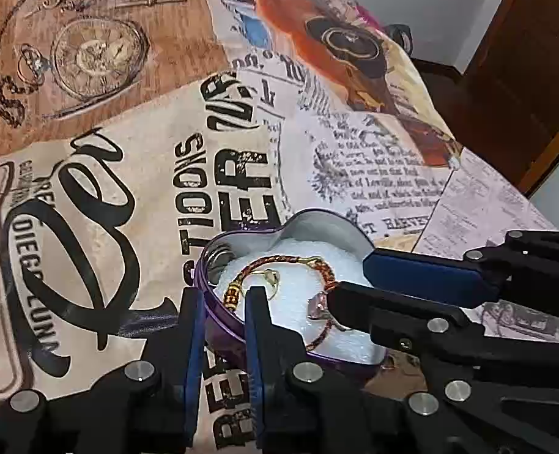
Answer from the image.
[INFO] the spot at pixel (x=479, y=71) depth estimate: 1835 millimeters
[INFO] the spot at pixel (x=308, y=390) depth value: 76 millimeters
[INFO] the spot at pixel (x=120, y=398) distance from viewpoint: 67 millimeters
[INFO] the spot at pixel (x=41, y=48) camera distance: 355 millimeters
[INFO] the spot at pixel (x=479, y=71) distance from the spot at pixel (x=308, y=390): 2309 millimeters
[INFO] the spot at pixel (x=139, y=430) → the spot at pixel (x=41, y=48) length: 471 millimeters
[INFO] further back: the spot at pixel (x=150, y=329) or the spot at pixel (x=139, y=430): the spot at pixel (x=150, y=329)
